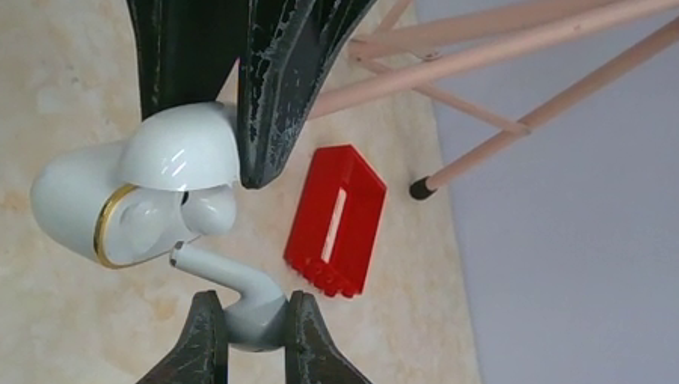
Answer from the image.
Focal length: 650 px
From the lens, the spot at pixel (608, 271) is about sixty-nine centimetres away.
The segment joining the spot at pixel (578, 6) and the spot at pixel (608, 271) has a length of thirty-seven centimetres.
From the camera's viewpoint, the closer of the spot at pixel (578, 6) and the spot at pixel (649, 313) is the spot at pixel (578, 6).
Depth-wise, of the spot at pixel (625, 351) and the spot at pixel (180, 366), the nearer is the spot at pixel (180, 366).
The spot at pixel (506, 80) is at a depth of sixty-eight centimetres.
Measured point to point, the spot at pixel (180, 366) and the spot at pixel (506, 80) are sixty-three centimetres apart.
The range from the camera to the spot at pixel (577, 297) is seventy-one centimetres.
